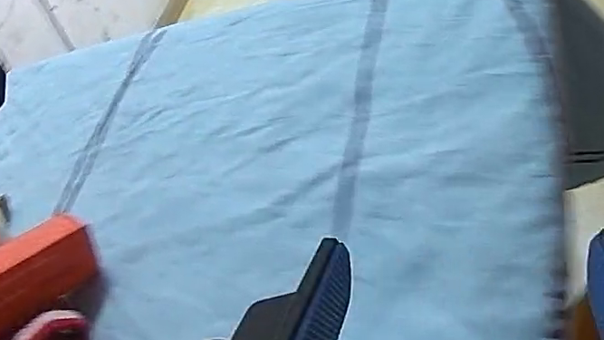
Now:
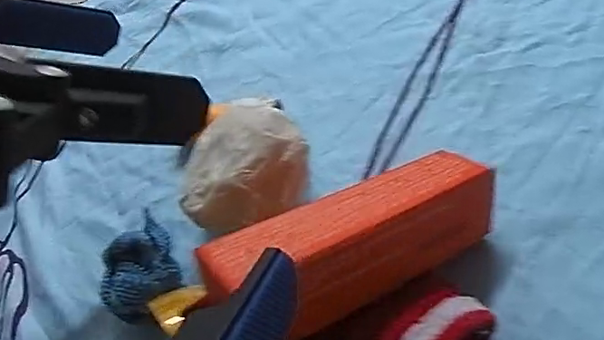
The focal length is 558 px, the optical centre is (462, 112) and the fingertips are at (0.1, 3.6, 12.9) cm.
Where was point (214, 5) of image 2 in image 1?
out of view
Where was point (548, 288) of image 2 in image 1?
[128, 300]
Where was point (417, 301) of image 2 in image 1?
[29, 319]
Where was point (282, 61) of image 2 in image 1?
[16, 164]
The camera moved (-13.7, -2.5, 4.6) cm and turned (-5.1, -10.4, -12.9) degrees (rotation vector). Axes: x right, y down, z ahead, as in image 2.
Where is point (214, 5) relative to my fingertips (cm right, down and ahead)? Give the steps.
Same point in image 1: out of view, so can't triangulate
Depth by eye ≈ 32.2 cm
Right of the camera ≈ -15.7 cm
Down from the camera ≈ -6.7 cm
Offset = (right, down, depth) − fingertips = (-15.7, -6.7, 32.2) − (0.1, 3.6, 12.9) = (-15.8, -10.3, 19.3) cm
Between the fingers? no
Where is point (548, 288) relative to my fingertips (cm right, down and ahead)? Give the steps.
Same point in image 1: (128, 300)
Lens distortion: too large to triangulate
Depth by eye ≈ 16.6 cm
Right of the camera ≈ 2.7 cm
Down from the camera ≈ 5.5 cm
Offset = (right, down, depth) − fingertips = (2.7, 5.5, 16.6) − (0.1, 3.6, 12.9) = (2.6, 1.9, 3.7) cm
Between the fingers? no
